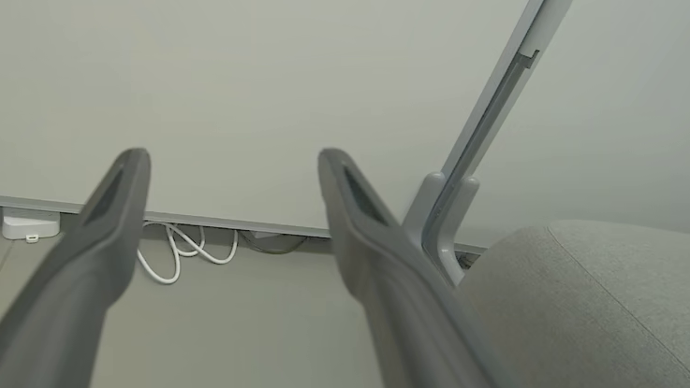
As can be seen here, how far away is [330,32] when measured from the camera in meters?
0.693

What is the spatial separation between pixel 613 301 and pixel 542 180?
510 millimetres

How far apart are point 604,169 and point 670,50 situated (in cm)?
26.4

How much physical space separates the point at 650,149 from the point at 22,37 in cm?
120.5

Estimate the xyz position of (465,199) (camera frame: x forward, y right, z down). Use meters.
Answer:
(0.994, 0.237, 0.006)

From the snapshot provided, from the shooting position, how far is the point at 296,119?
765 millimetres

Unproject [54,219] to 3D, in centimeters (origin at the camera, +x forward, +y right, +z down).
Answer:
(74.3, -50.9, 5.1)

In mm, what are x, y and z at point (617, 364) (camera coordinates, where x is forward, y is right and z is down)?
(531, 264, 165)

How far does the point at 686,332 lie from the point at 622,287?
0.068m

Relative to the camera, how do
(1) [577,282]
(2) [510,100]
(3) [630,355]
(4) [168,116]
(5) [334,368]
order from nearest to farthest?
(3) [630,355] → (1) [577,282] → (4) [168,116] → (5) [334,368] → (2) [510,100]

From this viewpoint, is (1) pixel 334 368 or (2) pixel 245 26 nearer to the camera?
(2) pixel 245 26

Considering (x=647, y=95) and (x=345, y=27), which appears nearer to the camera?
(x=345, y=27)

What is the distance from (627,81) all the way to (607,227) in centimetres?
39.6

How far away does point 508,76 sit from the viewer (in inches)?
33.80

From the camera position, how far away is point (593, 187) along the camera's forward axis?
3.600 ft

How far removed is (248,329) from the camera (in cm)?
76.9

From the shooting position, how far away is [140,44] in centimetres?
60.4

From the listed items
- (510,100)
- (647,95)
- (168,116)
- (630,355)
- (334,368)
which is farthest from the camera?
(647,95)

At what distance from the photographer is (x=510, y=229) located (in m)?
1.103

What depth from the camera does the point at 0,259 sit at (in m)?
0.665

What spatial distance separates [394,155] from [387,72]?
0.170 metres

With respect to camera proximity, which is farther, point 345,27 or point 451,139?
point 451,139

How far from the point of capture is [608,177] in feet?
3.583
